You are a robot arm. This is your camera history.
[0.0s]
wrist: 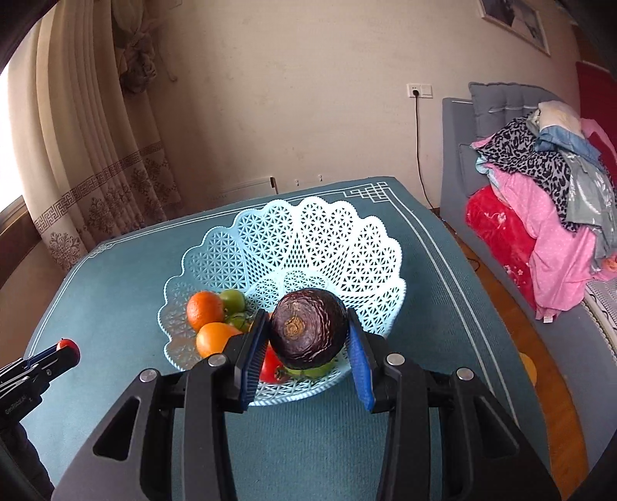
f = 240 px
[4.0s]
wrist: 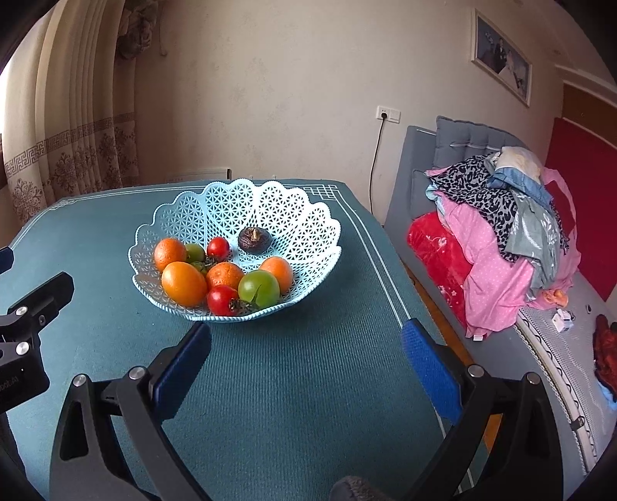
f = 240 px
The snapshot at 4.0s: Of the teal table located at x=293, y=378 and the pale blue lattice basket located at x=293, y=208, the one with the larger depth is the pale blue lattice basket.
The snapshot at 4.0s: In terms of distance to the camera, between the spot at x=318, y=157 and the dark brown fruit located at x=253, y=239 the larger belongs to the spot at x=318, y=157.
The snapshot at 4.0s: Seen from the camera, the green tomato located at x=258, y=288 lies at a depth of 181mm.
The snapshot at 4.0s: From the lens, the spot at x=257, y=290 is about 180mm away.
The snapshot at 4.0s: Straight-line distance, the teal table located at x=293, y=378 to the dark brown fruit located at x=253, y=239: 156mm.
